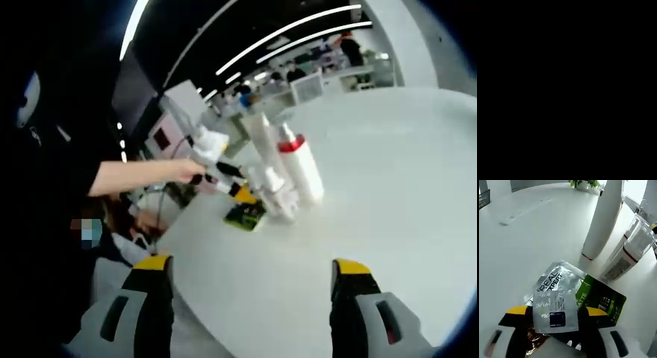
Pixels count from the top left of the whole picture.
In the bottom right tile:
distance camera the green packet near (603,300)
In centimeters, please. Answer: 13.7 cm
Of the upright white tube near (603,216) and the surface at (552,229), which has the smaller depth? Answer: The upright white tube near (603,216)
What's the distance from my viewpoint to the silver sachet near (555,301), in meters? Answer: 0.125 m
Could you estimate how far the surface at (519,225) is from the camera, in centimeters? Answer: 21.4 cm
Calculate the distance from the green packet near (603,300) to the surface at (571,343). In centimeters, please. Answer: 8.5 cm
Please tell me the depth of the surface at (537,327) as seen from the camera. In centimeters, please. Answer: 10.2 cm
